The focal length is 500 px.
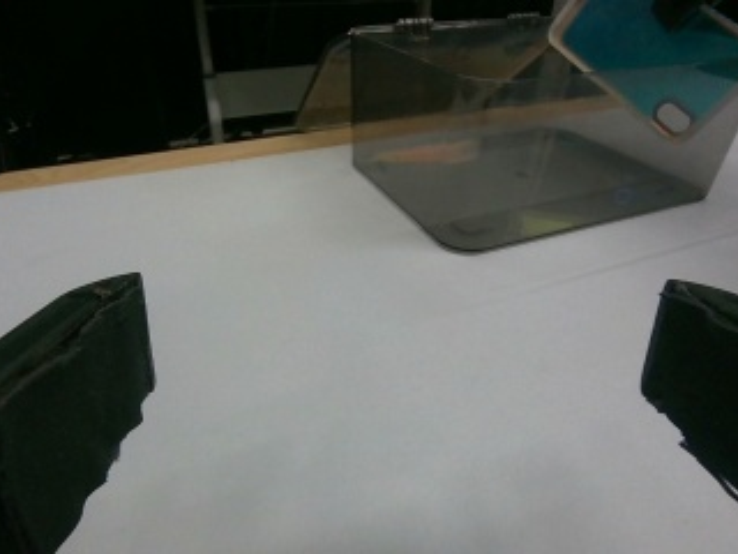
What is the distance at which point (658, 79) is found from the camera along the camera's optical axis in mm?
281

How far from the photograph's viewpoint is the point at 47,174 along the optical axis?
1.385ft

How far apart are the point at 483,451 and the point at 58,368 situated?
160 mm

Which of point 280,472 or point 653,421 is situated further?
point 653,421

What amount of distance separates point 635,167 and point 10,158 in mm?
1338

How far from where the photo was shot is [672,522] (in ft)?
0.55

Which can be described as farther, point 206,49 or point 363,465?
point 206,49

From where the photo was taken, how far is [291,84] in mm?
1715

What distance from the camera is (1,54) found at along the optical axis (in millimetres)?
1383

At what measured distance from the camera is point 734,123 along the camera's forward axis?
333 millimetres

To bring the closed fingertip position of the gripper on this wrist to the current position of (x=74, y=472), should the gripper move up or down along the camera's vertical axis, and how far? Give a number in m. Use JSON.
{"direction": "down", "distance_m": 0.019}

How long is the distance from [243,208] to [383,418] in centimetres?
19.7

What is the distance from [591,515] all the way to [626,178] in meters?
0.22

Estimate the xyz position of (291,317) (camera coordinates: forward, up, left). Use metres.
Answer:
(0.247, -0.020, 0.038)

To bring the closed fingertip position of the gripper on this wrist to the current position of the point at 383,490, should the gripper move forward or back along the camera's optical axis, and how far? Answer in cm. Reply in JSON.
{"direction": "forward", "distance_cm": 6.0}

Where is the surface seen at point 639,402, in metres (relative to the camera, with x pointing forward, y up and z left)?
(0.210, -0.052, -0.112)

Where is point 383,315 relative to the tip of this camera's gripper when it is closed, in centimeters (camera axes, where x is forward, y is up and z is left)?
(13.7, -1.1, -0.2)

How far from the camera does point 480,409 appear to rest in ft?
0.67

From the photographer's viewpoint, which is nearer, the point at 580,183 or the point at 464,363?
the point at 464,363

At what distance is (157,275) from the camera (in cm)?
27.3

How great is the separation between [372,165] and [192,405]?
22.4 centimetres

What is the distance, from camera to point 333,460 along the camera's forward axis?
18.2 centimetres

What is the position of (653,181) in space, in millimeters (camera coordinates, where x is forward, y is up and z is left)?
(330, 62, -184)

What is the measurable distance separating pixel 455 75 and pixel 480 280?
108mm

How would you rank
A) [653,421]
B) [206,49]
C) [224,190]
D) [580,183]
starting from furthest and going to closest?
[206,49] → [224,190] → [580,183] → [653,421]

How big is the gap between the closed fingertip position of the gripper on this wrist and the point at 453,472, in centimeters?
9.5

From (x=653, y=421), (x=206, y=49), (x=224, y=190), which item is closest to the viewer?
(x=653, y=421)
